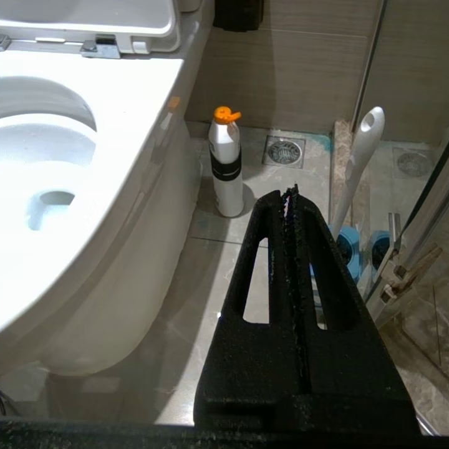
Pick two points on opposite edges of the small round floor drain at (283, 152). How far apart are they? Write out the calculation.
Real size ≈ 7.9 cm
Endpoints: (267, 152), (300, 152)
Size in the image = 300 - 267 = 33 px
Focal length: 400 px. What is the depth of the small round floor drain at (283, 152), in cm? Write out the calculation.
Distance from the camera = focal length * real size / size in the image = 400 * 7.9 / 33 = 95.8 cm
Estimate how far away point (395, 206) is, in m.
0.460
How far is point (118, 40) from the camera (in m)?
0.526
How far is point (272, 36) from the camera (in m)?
0.813
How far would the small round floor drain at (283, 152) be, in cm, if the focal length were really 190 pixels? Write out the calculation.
Distance from the camera = focal length * real size / size in the image = 190 * 7.9 / 33 = 45.5 cm
